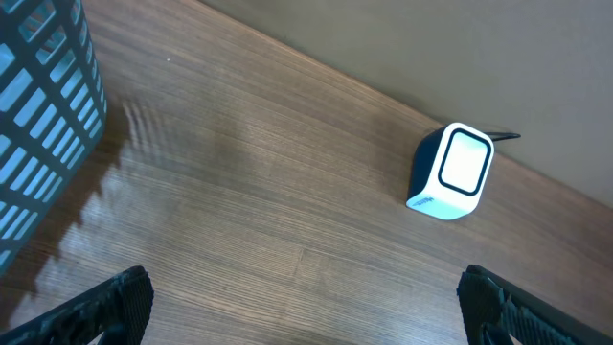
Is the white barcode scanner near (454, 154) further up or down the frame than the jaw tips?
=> The white barcode scanner near (454, 154) is further up in the frame.
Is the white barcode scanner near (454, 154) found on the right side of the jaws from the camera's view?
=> yes
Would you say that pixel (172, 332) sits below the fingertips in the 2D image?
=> Yes.
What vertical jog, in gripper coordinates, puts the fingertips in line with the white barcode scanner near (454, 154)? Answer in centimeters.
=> The gripper should go 9 centimeters down.
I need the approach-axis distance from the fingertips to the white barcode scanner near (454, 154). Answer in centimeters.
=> Still 32 centimeters.
